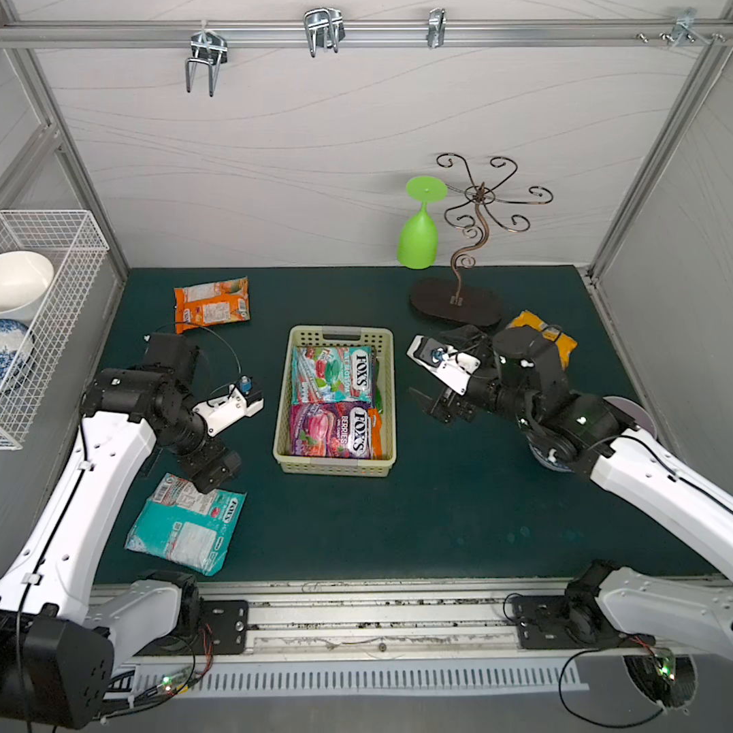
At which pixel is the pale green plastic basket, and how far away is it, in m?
(336, 399), 0.941 m
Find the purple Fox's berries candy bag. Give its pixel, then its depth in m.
(335, 429), 0.907 m
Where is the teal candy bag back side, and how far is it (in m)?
(190, 523), 0.831 m
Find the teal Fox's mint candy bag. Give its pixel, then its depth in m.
(322, 374), 0.969 m
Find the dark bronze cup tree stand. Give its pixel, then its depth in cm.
(452, 303), 117.4 cm
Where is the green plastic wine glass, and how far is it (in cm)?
(416, 244), 97.7 cm
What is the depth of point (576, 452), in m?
0.533
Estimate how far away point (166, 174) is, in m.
1.052
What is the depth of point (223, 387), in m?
0.671
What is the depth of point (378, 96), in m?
0.936
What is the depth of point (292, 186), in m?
1.109
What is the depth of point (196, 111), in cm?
95.8
